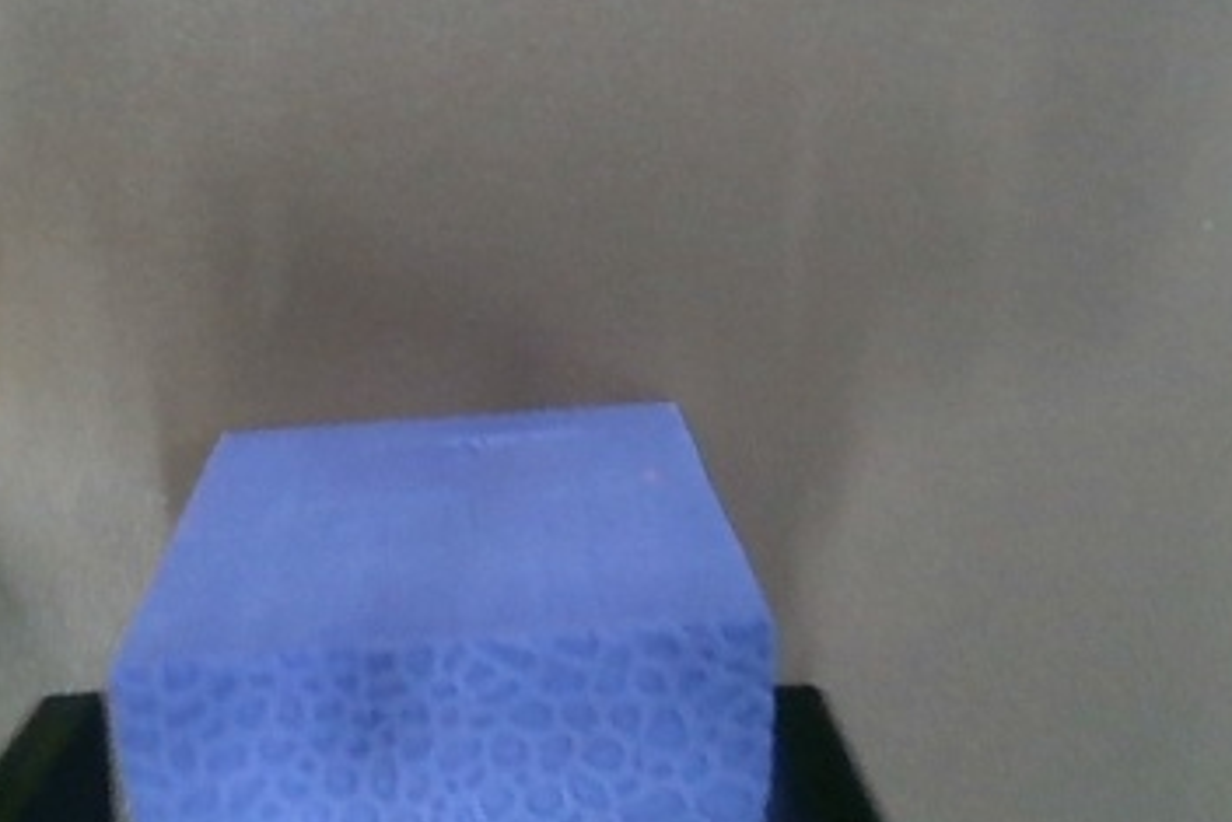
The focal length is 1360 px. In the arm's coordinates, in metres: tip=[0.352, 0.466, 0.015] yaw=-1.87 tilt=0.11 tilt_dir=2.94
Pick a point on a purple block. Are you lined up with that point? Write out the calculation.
Purple block: pixel (439, 743)
Going straight down, the gripper lands at: (432, 732)
Error right in the picture: about 0.003 m
Error up in the picture: about 0.025 m
Picture right, in the arm's axes = (cos(yaw), sin(yaw)) = (cos(-1.87), sin(-1.87)) = (-0.295, -0.956)
Picture up, in the arm's axes = (-sin(yaw), cos(yaw)) = (0.956, -0.295)
Move = error right * picture right + error up * picture up = 0.003 * (-0.295, -0.956) + 0.025 * (0.956, -0.295) = (0.023, -0.010) m
Target = tip + move = (0.352, 0.466) + (0.023, -0.010) = (0.375, 0.456) m
Length of the move = sqrt(0.023^2 + (-0.010)^2) = 0.025 m
Lined up (within 0.02 m)? 0.025 >= 0.02, so no
